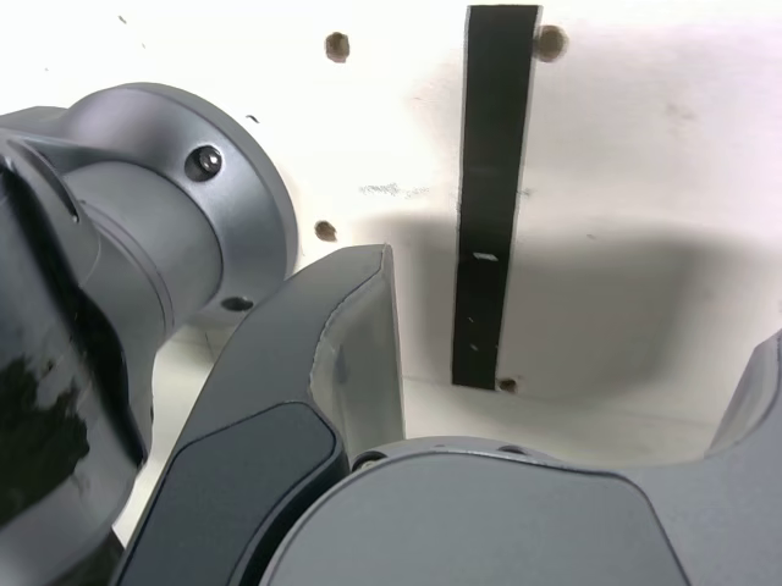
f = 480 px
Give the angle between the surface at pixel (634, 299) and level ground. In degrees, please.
0 deg
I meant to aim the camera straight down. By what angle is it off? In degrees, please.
37 deg
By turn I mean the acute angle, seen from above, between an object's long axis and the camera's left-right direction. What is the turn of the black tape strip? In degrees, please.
88 deg
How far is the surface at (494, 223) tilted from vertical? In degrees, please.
90 deg
